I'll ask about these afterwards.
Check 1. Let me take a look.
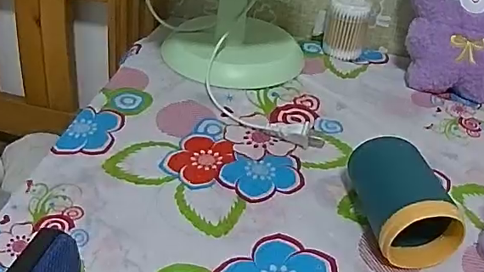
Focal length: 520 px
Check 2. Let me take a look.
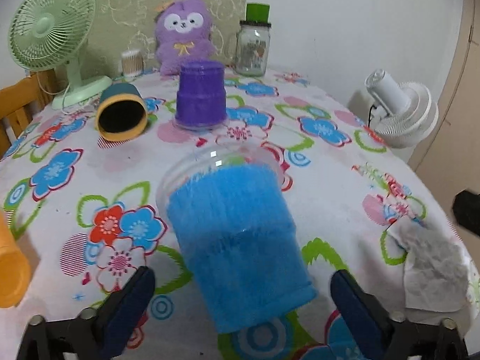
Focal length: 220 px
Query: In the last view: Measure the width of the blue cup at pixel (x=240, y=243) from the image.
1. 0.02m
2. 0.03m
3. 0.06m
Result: 3.
